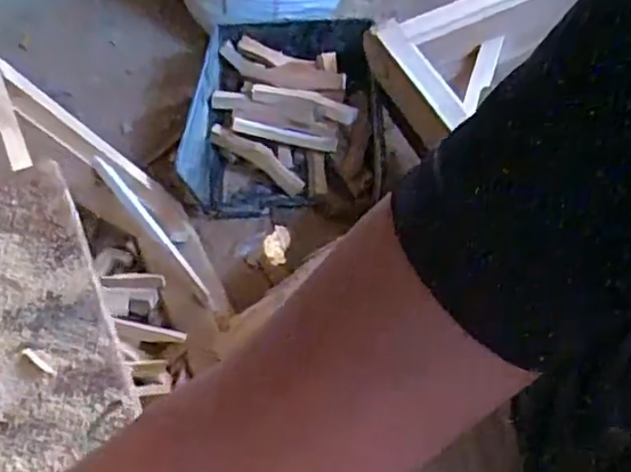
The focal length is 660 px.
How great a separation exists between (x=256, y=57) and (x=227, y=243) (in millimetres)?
408

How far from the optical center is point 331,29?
1.458 meters

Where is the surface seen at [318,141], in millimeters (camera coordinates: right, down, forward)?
(7, -197, 1387)

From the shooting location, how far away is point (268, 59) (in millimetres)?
1433

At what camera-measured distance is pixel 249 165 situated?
55.97 inches

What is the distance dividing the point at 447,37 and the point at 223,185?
0.550m

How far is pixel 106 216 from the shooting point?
1.273 m

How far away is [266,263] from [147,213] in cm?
26.8

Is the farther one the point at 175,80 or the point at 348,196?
the point at 175,80

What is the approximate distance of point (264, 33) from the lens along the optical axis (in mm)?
1488

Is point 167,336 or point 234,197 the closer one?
point 167,336

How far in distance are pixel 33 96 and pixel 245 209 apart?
1.707ft

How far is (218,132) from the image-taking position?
54.84 inches

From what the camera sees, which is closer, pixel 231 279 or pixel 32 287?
pixel 32 287

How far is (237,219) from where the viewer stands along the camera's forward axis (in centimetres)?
140.5

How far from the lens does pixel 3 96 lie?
948mm

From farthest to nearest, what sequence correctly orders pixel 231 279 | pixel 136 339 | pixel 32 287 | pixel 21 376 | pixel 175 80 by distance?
1. pixel 175 80
2. pixel 231 279
3. pixel 136 339
4. pixel 32 287
5. pixel 21 376

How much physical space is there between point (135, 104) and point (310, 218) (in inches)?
22.77

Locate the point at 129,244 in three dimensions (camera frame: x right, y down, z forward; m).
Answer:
(-0.383, 0.018, 1.365)

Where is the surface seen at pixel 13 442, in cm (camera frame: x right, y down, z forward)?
(-18.2, 12.5, 39.8)

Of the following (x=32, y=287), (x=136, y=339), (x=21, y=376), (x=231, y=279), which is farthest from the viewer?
(x=231, y=279)

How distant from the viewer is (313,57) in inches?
56.84

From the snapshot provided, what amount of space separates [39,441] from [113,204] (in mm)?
898
